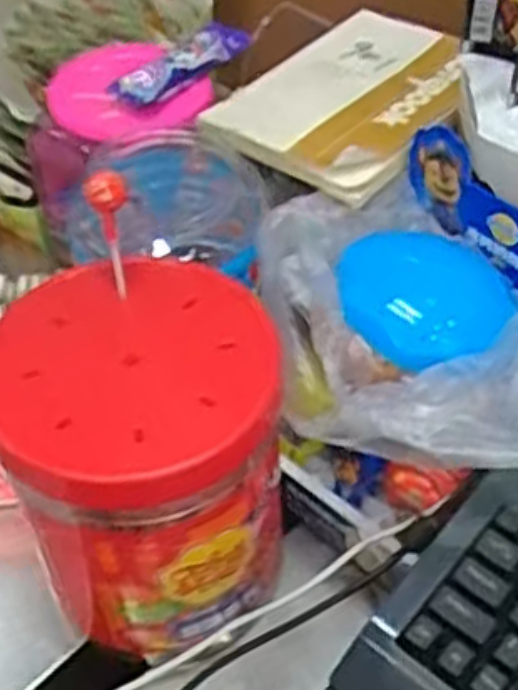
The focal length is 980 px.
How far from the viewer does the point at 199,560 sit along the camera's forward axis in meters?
0.519

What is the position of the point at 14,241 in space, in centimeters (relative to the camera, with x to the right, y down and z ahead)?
(-20.9, -8.9, 86.6)

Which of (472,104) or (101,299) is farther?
(472,104)

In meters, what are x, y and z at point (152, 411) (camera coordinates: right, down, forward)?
(-0.051, 0.033, 0.486)

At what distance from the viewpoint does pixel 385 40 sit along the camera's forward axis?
740 mm

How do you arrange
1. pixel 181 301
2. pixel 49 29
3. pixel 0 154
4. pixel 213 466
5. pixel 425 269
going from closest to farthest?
pixel 213 466
pixel 181 301
pixel 425 269
pixel 0 154
pixel 49 29

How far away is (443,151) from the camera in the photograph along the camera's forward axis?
2.001ft

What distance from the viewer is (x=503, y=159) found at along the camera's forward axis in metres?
0.581

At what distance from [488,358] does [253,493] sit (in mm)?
140

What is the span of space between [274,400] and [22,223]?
42.3cm

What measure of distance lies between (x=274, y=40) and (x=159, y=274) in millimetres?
300

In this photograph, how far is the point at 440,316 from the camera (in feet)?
1.900

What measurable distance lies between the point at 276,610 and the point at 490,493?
15.8 centimetres

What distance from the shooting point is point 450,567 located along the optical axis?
0.488m

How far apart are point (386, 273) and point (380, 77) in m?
0.187

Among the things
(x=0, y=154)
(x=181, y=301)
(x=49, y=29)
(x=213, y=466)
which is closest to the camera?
(x=213, y=466)

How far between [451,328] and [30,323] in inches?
9.40

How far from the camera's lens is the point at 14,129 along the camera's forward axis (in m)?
0.831

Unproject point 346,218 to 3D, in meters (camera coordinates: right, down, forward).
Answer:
(0.056, -0.081, 0.620)

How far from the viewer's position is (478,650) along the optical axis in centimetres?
45.7

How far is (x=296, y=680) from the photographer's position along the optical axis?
0.586 m

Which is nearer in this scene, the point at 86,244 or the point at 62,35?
the point at 86,244

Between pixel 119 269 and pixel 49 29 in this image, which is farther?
pixel 49 29
